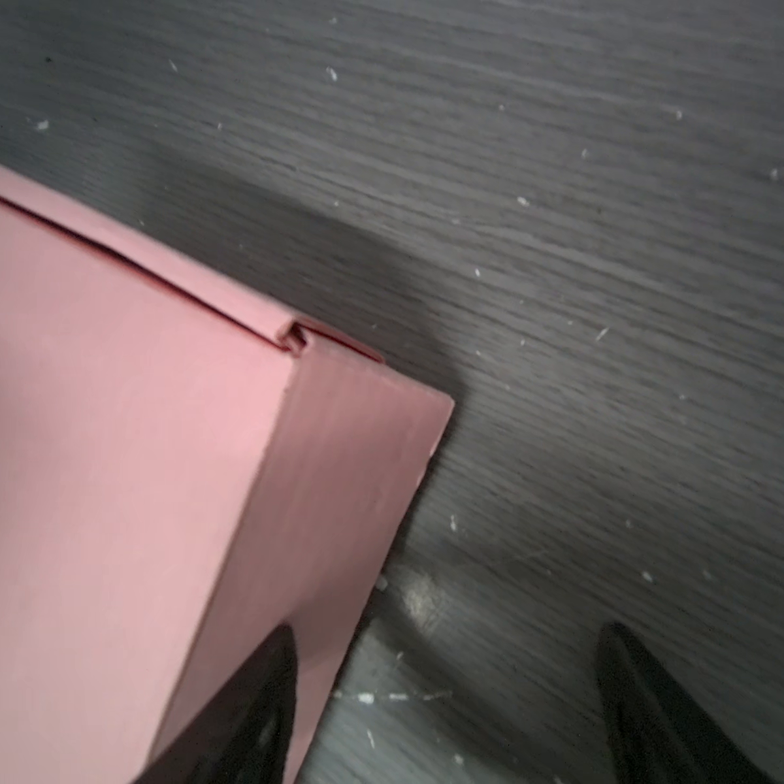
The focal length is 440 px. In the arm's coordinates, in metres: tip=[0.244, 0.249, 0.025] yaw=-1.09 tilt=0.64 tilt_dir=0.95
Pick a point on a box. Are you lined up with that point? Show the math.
Box: at (88, 441)
Going straight down, the gripper lands at: (462, 622)
Offset right in the picture ≈ -0.066 m
Offset up in the picture ≈ 0.041 m
Picture right, in the arm's axes = (cos(yaw), sin(yaw)) = (cos(-1.09), sin(-1.09)) = (0.462, -0.887)
Picture up, in the arm's axes = (-sin(yaw), cos(yaw)) = (0.887, 0.462)
Move = offset right × picture right + offset up × picture up = -0.066 × (0.462, -0.887) + 0.041 × (0.887, 0.462) = (0.006, 0.077) m
Goal = tip + move = (0.244, 0.249) + (0.006, 0.077) = (0.250, 0.326) m
Length of the move = √(0.006² + 0.077²) = 0.077 m
Lined up (within 0.02 m)? 0.077 ≥ 0.02, so no
